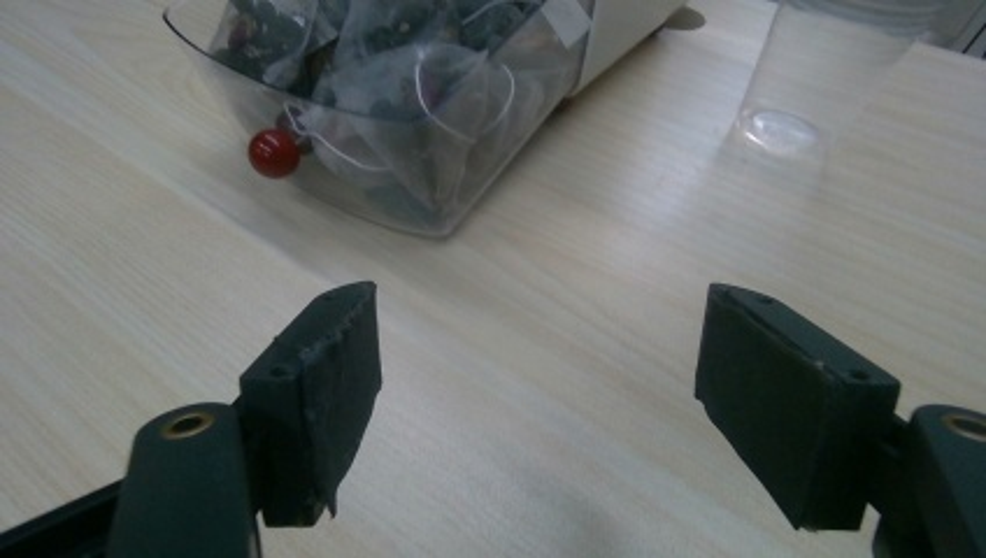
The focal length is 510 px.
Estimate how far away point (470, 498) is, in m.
0.140
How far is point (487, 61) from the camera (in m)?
0.163
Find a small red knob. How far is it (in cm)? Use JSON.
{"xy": [275, 154], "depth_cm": 17.6}
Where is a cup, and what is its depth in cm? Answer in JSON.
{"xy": [836, 40], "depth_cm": 20.7}
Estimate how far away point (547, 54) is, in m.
0.203
